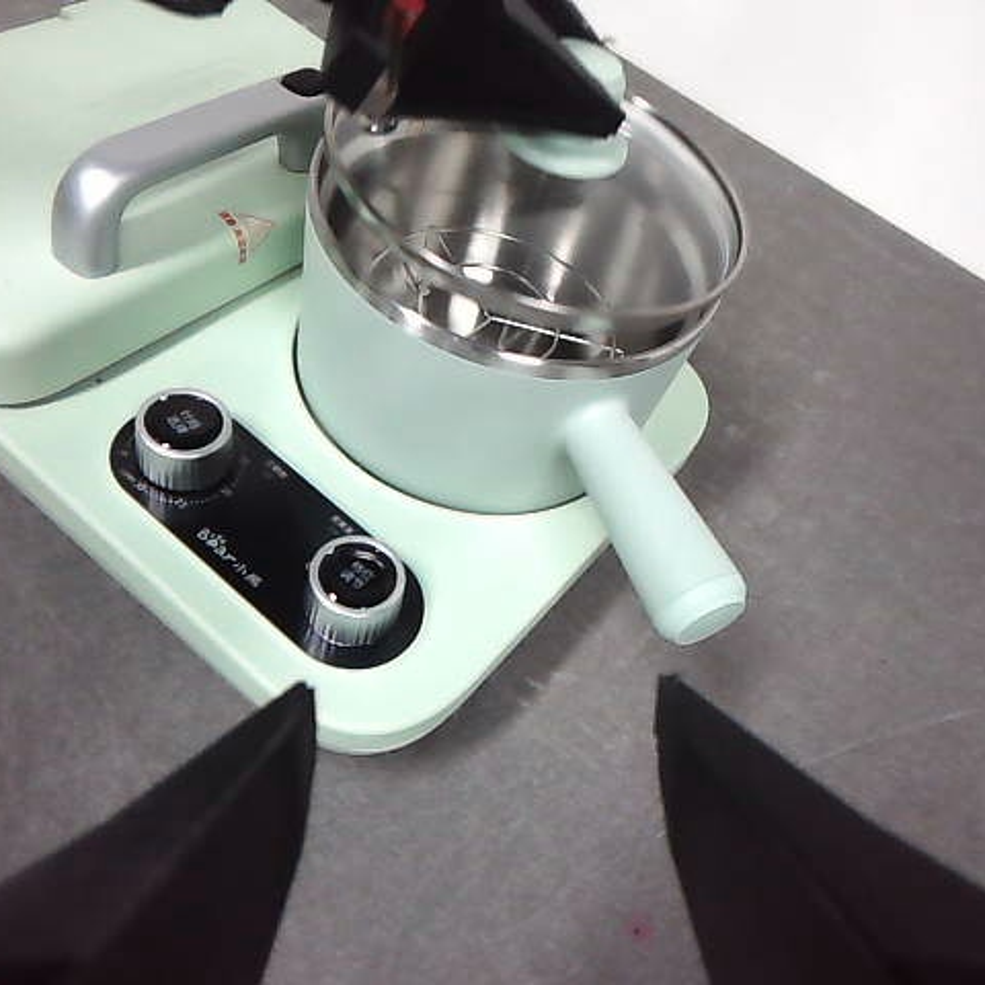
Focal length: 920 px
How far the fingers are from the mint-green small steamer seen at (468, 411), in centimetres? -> roughly 20.2 centimetres
